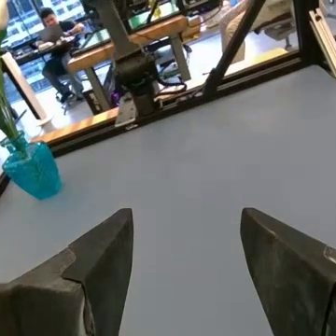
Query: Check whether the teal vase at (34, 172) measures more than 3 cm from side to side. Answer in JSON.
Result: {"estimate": true}
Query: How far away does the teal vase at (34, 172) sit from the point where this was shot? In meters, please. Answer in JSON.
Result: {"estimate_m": 0.543}
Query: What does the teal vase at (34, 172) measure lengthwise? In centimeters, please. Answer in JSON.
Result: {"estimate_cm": 12.4}
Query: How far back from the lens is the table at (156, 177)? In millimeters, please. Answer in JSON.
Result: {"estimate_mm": 502}
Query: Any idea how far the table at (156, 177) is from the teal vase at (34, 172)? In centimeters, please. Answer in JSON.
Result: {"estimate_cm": 22.4}
